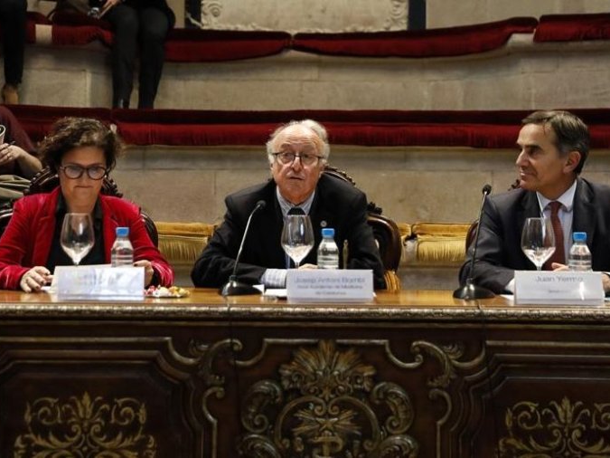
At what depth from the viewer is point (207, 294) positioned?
262cm

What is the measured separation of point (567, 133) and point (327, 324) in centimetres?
134

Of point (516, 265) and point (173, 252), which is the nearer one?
point (516, 265)

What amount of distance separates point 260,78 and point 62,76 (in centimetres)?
122

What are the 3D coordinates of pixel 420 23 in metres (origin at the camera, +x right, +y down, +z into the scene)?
(0.79, -1.40, 6.85)

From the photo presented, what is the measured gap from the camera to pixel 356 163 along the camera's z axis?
5.15 m

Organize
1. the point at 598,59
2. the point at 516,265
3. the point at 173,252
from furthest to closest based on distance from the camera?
the point at 598,59 → the point at 173,252 → the point at 516,265

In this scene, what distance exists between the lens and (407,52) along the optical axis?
6.14 meters

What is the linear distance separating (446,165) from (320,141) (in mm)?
2014

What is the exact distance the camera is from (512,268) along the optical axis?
10.2 feet

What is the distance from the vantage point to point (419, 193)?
510 centimetres

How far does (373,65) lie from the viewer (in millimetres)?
6283

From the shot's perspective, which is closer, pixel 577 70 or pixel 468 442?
pixel 468 442

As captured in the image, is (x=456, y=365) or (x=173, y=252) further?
(x=173, y=252)

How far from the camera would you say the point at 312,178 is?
10.5 ft

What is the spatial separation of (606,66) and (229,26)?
2.58 m

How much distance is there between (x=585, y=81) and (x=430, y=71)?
100 centimetres

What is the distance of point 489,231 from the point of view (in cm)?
309

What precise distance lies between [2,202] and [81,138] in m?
1.36

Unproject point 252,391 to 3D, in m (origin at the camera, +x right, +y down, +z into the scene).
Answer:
(-0.12, 0.36, 2.23)

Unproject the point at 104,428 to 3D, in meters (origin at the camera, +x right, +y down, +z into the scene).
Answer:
(-0.44, 0.44, 2.22)

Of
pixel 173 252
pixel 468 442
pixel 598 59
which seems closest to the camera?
pixel 468 442

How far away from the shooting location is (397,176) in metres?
5.13
